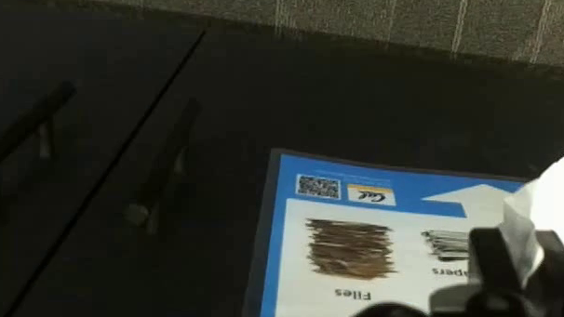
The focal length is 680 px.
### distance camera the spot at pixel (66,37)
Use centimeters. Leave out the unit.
66.7

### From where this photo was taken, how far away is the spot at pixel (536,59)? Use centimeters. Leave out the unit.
86.2

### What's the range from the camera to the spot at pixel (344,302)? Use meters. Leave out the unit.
0.316

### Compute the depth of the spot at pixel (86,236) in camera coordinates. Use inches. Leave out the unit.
13.8

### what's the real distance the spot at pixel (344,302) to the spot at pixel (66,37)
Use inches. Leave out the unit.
17.8

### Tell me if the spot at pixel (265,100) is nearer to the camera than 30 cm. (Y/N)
N

